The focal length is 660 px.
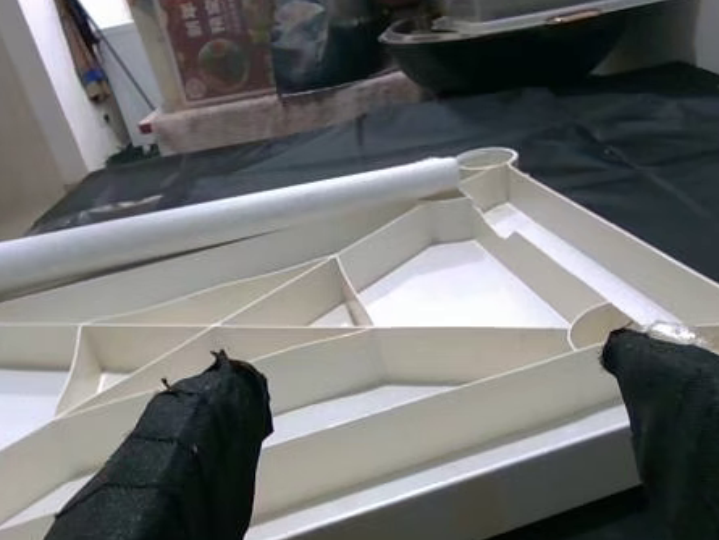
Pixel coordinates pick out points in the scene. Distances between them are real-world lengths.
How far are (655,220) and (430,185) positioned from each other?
0.158 m

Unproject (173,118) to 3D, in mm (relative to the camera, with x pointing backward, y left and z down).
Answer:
(-1114, 304, -247)

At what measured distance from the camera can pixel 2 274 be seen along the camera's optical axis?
0.439m

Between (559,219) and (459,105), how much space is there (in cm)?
43.6

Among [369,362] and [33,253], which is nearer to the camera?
[369,362]

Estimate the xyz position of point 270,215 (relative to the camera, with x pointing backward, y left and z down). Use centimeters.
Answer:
(-45.3, 5.9, -3.6)

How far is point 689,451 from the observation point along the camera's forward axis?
7.8 centimetres

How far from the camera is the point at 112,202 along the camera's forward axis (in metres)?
0.755

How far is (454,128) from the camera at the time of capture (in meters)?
0.763

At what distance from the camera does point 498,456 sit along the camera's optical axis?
0.752 feet

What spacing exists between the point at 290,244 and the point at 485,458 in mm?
256

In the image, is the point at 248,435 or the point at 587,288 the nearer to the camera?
the point at 248,435

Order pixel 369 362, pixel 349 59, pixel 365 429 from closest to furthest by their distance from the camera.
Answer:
1. pixel 365 429
2. pixel 369 362
3. pixel 349 59

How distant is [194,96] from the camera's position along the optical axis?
114.0 centimetres

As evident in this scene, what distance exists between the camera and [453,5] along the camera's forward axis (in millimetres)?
882

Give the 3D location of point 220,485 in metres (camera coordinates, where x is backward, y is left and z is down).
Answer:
(-0.083, 0.017, 0.027)

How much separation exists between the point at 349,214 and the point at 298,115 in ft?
2.266

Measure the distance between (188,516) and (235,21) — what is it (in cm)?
111.9

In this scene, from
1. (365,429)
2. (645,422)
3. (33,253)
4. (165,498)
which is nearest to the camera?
(165,498)

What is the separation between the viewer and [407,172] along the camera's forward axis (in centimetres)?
47.2

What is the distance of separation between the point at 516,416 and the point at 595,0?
711 mm

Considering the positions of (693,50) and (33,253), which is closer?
(33,253)

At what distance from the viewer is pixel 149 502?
0.066 m
